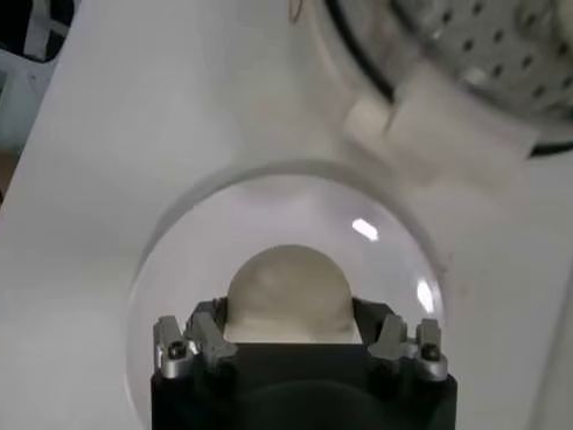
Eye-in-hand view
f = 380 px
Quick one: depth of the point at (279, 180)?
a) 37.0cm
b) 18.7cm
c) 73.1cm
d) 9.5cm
a
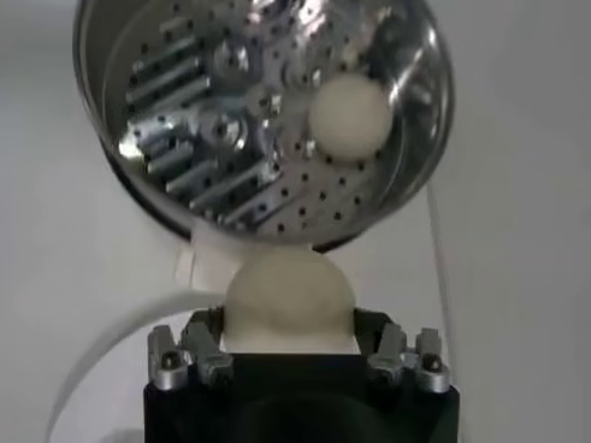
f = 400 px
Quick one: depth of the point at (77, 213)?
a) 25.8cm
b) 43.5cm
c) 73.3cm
b
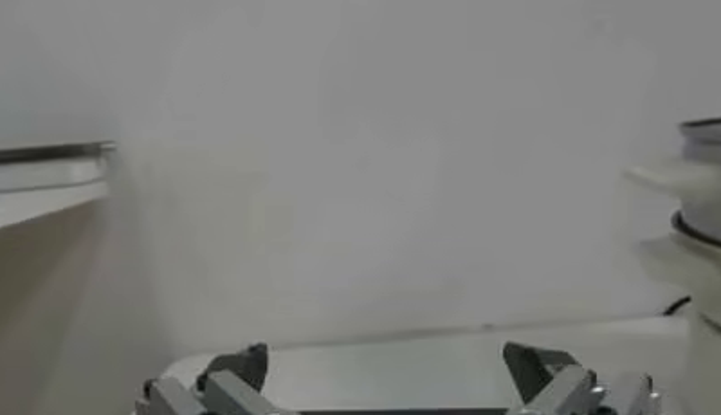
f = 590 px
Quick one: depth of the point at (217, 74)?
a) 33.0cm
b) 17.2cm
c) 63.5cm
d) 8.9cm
c
